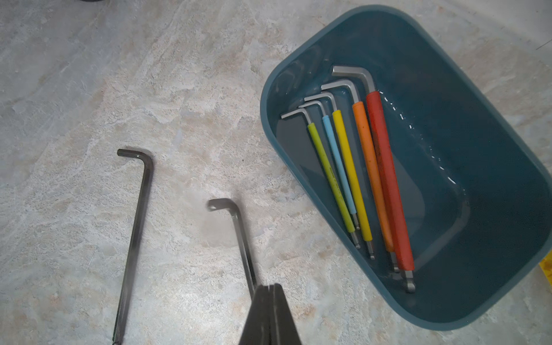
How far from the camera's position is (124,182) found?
0.231 meters

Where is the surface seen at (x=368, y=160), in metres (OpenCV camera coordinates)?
(0.111, -0.020, 0.216)

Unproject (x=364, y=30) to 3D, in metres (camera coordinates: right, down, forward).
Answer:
(0.088, -0.129, 0.179)

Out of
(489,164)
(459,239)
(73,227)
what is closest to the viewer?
(489,164)

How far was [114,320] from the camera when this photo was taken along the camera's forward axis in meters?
0.213

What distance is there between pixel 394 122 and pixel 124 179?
323 millimetres

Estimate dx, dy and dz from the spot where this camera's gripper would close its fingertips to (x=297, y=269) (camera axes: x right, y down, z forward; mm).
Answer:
(30, 42, 120)

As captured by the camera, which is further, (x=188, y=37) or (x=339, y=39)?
(x=188, y=37)

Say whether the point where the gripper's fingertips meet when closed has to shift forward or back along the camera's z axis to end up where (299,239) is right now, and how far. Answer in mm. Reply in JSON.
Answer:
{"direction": "forward", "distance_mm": 123}

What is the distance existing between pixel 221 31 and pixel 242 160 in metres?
0.164

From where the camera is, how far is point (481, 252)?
172 mm

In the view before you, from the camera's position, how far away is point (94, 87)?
0.247m

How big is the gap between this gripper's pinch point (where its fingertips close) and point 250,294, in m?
0.135

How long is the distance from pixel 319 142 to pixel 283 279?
0.147 m

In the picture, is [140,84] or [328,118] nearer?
[328,118]

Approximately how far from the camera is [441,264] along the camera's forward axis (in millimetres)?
193

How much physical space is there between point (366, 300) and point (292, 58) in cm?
23.8

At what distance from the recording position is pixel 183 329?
0.691ft

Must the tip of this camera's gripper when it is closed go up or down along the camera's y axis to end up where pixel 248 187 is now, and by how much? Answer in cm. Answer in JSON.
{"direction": "up", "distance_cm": 4.2}

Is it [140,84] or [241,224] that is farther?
[140,84]

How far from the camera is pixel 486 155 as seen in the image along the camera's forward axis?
0.173 meters

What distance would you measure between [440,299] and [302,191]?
14.9 cm

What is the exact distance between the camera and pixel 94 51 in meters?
0.253

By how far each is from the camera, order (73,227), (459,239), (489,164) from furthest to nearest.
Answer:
(73,227) > (459,239) > (489,164)

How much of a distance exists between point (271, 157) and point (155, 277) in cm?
18.2

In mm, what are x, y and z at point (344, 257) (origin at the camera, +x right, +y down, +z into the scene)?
(84, 80, 214)

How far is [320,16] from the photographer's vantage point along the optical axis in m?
0.252
